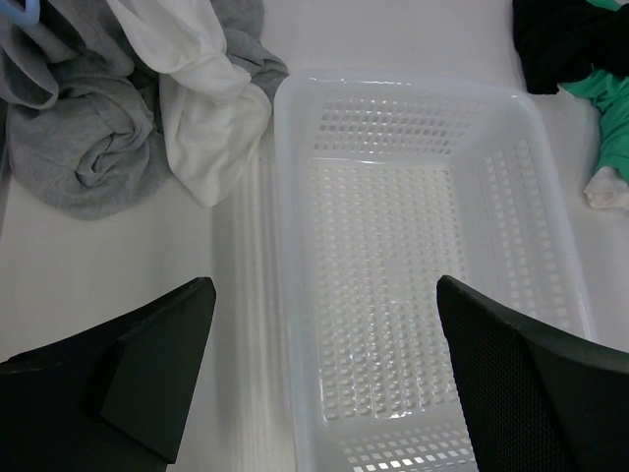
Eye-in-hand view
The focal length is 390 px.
Operator: how far forward along the approach axis is the white plastic basket at pixel (416, 179) relative to the finger tips
Robot: around 253 mm
Operator: How much lateral travel brings the tool tip in line with the white plastic basket at pixel (416, 179)?
Robot: right: 107 mm
Operator: what depth is the grey garment at pixel (88, 154) at
Robot: around 326 mm
Operator: How far must I translate sideways so my jaws align with the grey garment at pixel (88, 154)?
Robot: left: 201 mm
